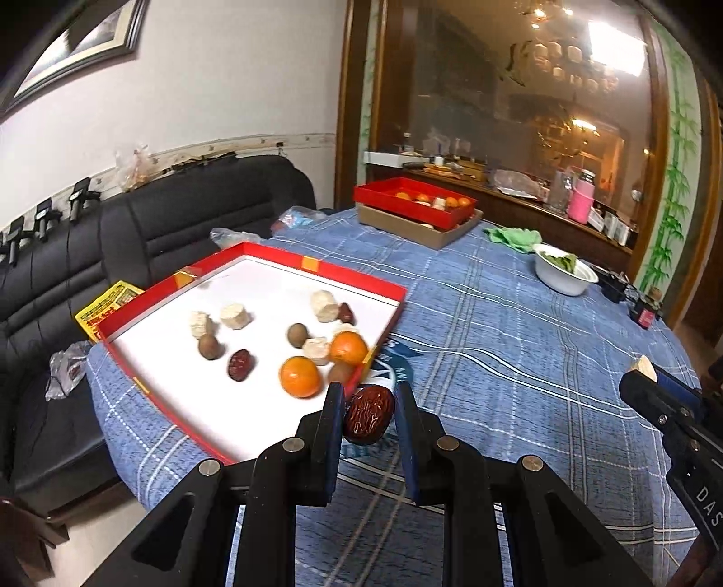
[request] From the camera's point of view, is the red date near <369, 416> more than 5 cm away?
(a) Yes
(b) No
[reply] (a) Yes
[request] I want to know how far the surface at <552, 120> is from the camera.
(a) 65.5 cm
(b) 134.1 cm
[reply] (a) 65.5 cm
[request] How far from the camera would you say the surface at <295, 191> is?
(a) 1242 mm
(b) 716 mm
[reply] (a) 1242 mm
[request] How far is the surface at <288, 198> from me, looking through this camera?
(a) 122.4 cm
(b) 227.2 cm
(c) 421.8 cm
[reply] (a) 122.4 cm
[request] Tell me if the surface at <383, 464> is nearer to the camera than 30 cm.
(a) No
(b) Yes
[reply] (b) Yes
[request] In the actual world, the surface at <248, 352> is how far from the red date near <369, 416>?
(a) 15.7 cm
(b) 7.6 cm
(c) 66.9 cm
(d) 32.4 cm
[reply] (a) 15.7 cm
